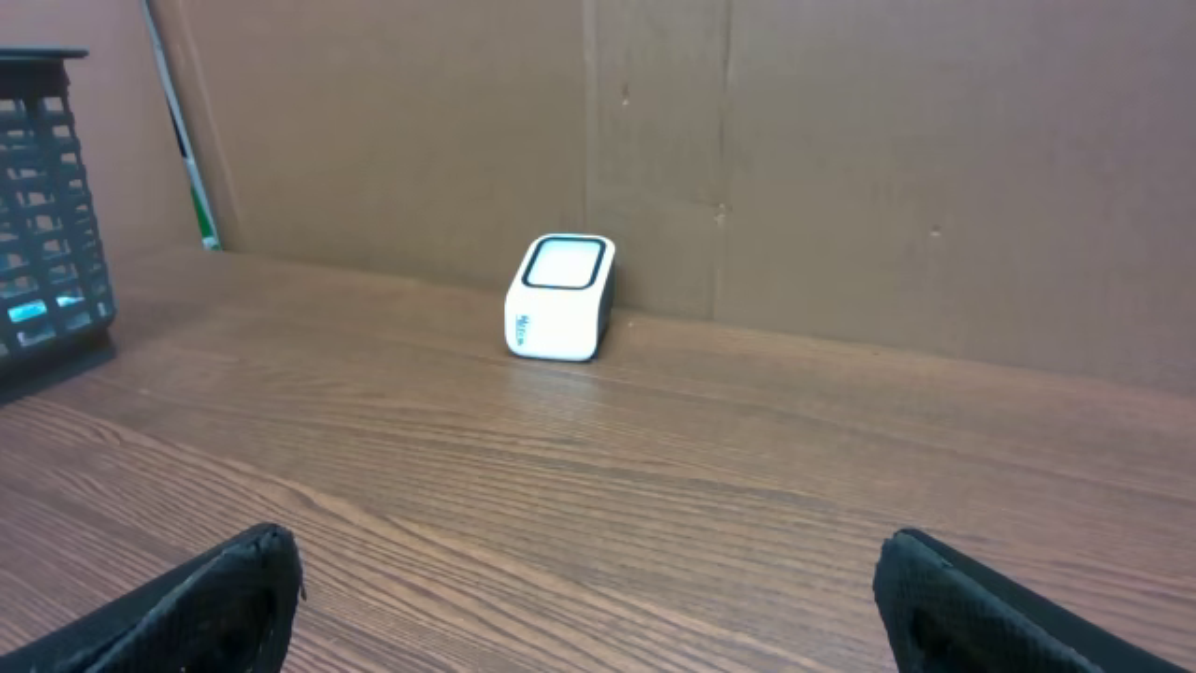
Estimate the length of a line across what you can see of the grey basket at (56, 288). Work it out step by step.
Real size ≈ 25.3 cm
Opposite edges: (57, 49), (57, 344)
Apparent size = 344 - 49 = 295 px
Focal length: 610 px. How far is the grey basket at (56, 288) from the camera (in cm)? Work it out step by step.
Distance = focal length × real size / apparent size = 610 × 25.3 / 295 = 52.3 cm
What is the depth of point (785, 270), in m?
0.603
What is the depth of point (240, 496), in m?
0.406
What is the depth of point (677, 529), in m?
0.369
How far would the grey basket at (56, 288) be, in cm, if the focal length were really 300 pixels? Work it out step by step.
Distance = focal length × real size / apparent size = 300 × 25.3 / 295 = 25.7 cm
